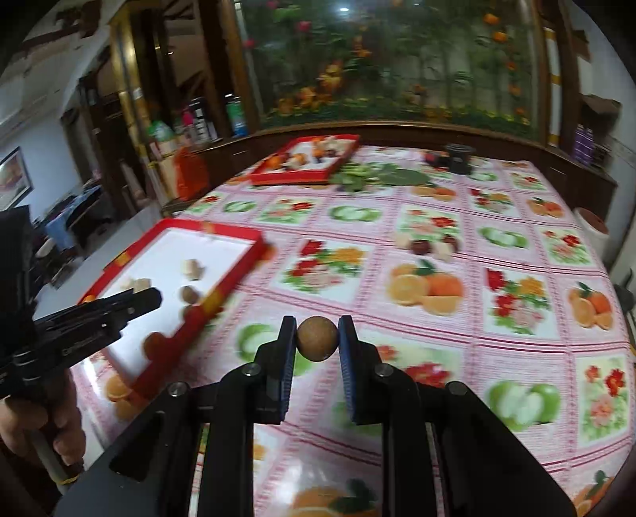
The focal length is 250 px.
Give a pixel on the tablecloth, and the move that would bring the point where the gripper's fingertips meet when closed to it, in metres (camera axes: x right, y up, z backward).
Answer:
(417, 278), offset (0.098, 0.020, -0.093)

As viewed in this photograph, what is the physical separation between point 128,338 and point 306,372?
0.206 m

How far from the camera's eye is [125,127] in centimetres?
223.5

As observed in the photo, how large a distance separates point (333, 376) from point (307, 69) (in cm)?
130.3

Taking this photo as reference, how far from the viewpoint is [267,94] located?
1110 millimetres

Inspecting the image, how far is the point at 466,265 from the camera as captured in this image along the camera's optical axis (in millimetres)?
223

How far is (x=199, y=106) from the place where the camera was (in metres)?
1.272

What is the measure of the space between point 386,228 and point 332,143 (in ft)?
1.152

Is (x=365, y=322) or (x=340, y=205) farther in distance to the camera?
(x=340, y=205)

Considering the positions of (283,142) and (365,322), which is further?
(283,142)

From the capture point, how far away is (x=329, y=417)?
5.53 inches

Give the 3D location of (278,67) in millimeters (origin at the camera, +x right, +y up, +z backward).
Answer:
(-193, 1027, -979)

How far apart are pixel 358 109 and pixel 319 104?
0.195 m

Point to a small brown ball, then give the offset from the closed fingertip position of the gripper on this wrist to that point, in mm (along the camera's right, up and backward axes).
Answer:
(317, 338), offset (0, 4, 30)

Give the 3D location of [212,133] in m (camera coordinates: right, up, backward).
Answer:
(-0.674, 0.851, -1.350)

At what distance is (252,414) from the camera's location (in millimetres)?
62

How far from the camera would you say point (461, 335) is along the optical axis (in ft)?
0.549

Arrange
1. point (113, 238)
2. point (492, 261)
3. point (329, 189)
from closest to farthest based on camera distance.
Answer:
point (492, 261) < point (329, 189) < point (113, 238)

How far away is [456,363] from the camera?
0.151m
